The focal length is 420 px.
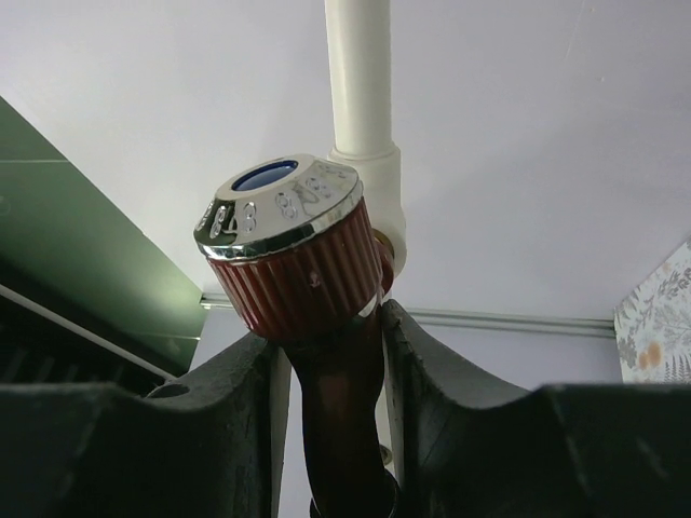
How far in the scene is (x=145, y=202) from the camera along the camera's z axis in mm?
742

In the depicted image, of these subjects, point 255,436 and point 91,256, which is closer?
point 255,436

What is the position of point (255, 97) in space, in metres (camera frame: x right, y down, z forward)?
(-0.104, -0.192, 0.497)

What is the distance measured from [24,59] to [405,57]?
0.45m

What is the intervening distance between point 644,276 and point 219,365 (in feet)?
2.67

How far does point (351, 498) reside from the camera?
0.11m

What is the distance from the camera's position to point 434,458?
0.07 m

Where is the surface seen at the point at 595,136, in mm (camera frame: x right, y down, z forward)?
(281, -139, 468)

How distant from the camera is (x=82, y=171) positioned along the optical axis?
2.253 ft

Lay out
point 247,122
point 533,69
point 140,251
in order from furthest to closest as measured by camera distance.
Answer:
1. point 140,251
2. point 247,122
3. point 533,69

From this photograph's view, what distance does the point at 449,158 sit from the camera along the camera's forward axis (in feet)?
1.75

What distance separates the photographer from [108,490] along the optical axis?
1.45 inches

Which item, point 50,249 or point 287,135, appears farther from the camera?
point 50,249

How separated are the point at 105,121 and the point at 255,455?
0.62 m

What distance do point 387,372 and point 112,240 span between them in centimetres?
127.8

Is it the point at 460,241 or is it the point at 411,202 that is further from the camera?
the point at 460,241

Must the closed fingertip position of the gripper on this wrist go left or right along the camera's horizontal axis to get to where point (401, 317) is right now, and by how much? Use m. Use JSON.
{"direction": "right", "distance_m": 0.019}

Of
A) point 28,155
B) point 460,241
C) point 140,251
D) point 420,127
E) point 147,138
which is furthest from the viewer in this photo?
point 140,251

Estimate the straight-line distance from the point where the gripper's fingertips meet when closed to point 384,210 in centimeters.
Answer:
5.4

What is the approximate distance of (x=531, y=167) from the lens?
527mm

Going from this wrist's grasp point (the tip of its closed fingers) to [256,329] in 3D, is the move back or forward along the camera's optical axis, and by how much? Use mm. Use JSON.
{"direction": "back", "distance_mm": 46}

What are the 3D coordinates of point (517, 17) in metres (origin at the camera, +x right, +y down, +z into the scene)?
(0.153, -0.213, 0.367)

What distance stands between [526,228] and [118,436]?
0.67 m

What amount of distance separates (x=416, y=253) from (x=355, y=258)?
666 millimetres

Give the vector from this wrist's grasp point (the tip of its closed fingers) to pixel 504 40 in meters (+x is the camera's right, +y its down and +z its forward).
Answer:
(0.151, -0.221, 0.239)

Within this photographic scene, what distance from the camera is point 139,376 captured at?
1.96 meters

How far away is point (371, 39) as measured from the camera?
15.6 centimetres
